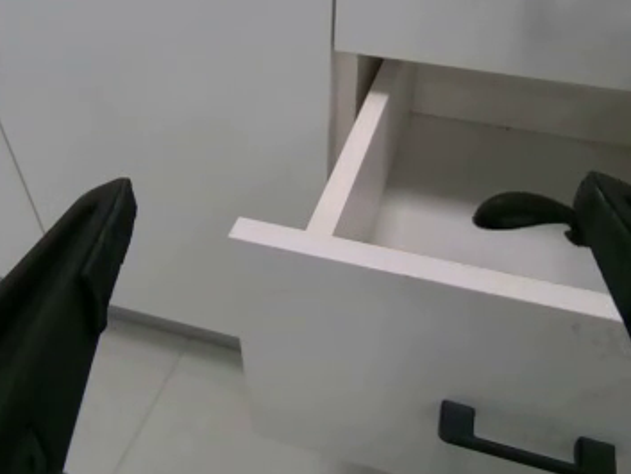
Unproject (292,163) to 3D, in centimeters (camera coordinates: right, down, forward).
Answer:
(-2.3, -7.1, 57.5)

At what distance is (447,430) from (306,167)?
0.294 meters

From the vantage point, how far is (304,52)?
19.58 inches

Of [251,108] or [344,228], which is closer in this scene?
[344,228]

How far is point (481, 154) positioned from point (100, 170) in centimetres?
42.7

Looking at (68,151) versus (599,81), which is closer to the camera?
(599,81)

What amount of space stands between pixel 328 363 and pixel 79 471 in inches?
21.10

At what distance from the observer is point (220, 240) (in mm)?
670

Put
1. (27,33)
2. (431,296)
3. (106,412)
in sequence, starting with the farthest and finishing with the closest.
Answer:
(106,412)
(27,33)
(431,296)

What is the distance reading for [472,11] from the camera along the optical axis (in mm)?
440

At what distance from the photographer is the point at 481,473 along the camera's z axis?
412 millimetres

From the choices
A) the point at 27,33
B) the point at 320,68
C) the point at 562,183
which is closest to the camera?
the point at 320,68

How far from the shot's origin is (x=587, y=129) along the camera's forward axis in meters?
0.680

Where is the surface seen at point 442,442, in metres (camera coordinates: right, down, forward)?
(0.086, 0.140, 0.400)

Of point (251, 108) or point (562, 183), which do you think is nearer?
point (251, 108)

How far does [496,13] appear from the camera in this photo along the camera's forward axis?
436mm

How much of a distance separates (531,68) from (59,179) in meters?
0.519

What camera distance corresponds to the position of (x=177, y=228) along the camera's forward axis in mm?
675

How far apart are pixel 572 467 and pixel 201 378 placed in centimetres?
58.2

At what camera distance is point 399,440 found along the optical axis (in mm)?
416

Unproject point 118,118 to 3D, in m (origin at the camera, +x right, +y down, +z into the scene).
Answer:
(-0.200, -0.120, 0.598)

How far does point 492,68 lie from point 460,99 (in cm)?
23.9

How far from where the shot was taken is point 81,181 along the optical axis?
673 mm
